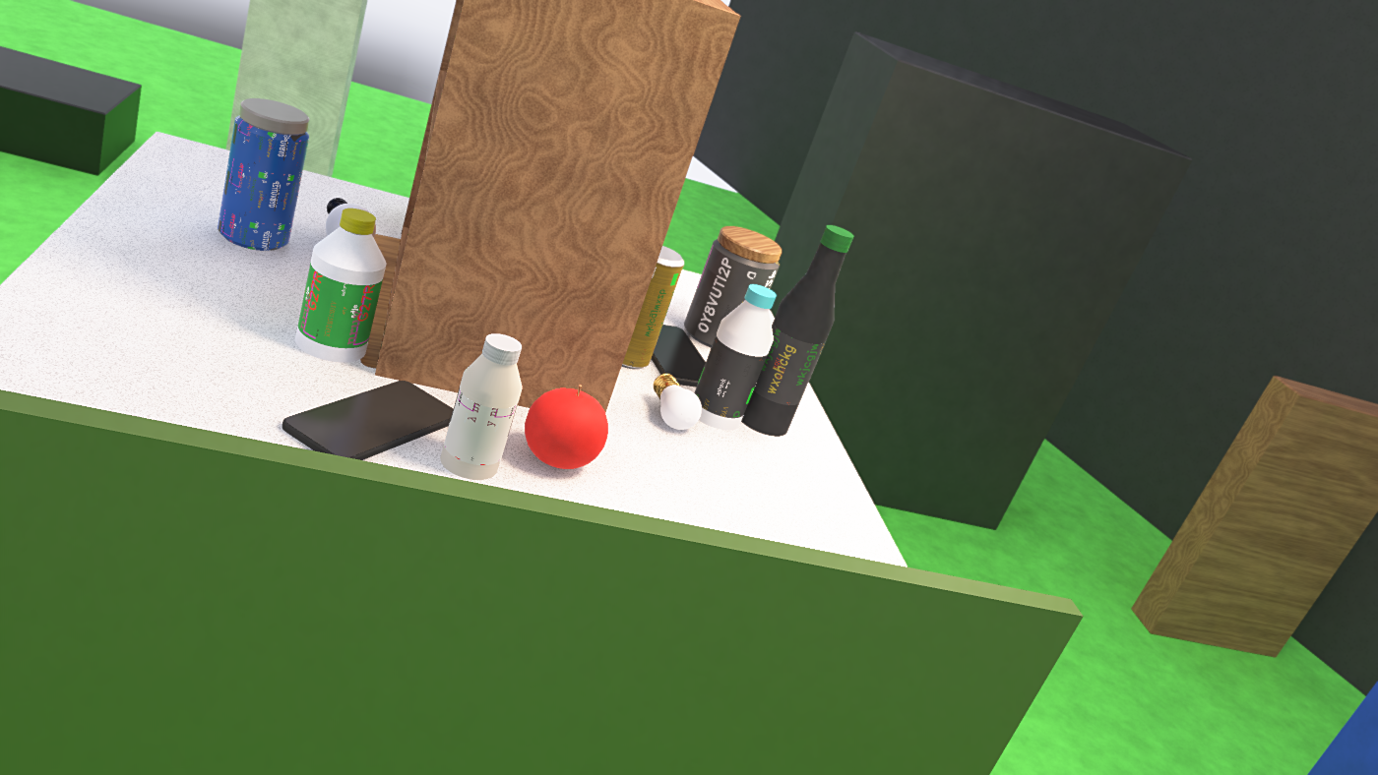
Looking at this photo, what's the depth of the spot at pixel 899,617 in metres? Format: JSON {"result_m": 0.79}
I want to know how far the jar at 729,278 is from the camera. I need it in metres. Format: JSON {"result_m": 1.34}
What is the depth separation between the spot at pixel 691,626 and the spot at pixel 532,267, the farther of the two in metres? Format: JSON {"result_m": 0.25}
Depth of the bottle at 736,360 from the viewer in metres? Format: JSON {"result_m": 1.15}
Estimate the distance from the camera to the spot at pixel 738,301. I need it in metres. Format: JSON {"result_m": 1.35}
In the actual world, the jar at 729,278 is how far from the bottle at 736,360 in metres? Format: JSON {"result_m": 0.21}
